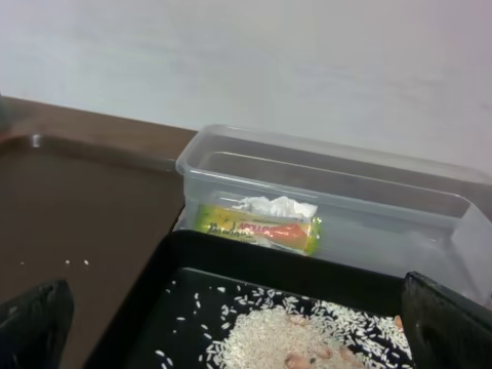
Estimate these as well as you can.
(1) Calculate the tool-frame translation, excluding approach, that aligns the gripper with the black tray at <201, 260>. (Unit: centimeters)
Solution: left by 2.8, down by 13.0
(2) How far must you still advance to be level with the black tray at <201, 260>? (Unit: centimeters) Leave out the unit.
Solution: 18.9
